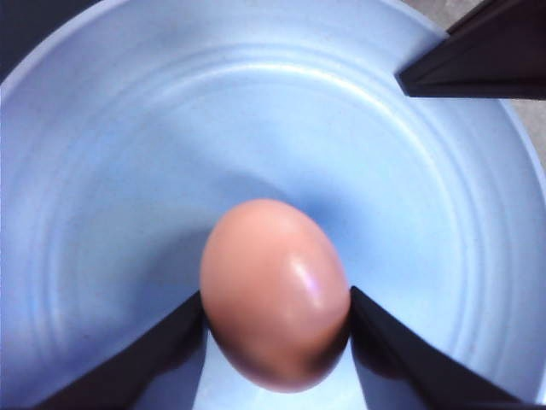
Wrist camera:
To grasp the egg, the gripper must open about 4.0 cm.
The z-distance from the camera to the egg is 10.0 cm.
